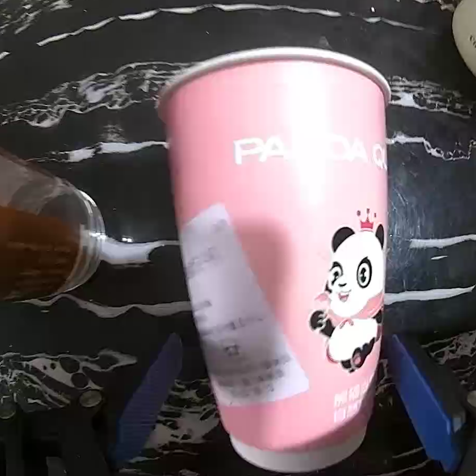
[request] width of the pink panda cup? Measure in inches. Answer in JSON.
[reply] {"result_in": 2.4}
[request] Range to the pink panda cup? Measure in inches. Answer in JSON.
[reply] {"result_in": 3.1}
